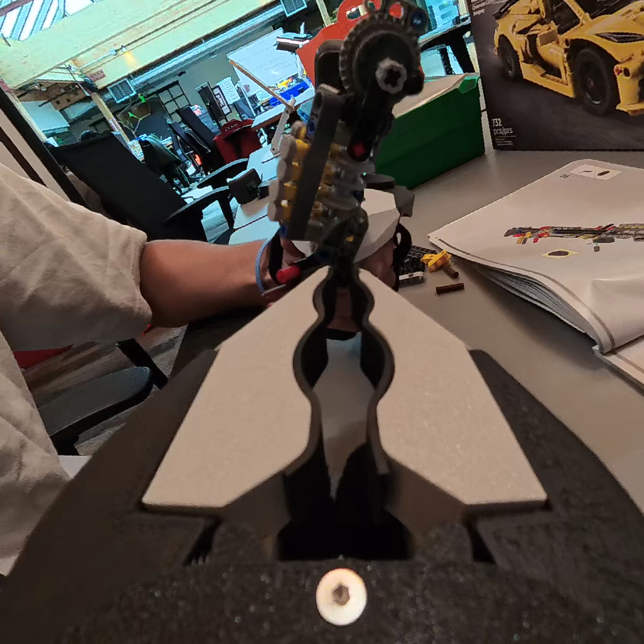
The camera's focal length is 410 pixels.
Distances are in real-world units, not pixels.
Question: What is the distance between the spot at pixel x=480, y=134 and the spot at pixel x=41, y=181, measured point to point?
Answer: 74.9 cm

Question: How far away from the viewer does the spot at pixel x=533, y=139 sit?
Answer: 50.5 cm

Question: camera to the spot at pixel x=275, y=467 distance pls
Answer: 7.0 cm

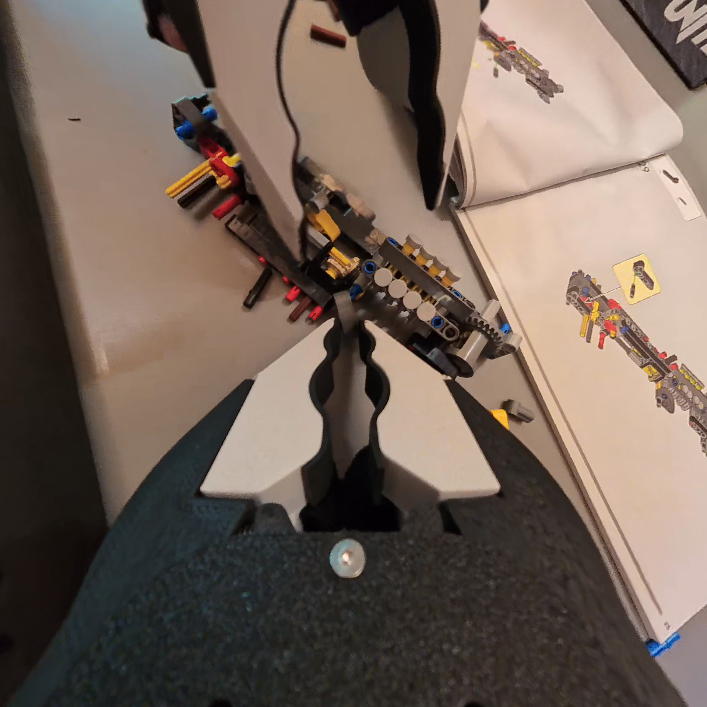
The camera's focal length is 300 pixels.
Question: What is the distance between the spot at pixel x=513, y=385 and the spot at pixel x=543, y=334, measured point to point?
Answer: 3.8 cm

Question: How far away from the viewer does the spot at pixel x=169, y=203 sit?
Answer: 16.0 cm

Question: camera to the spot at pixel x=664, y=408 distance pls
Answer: 18.6 cm

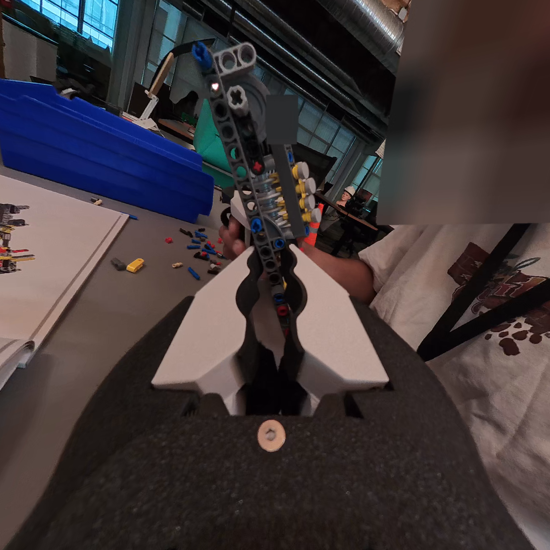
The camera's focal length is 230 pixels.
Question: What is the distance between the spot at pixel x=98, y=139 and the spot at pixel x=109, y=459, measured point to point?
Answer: 42.8 cm

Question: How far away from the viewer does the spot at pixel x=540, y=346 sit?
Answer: 20.4 cm

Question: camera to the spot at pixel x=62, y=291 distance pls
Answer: 20.1 cm

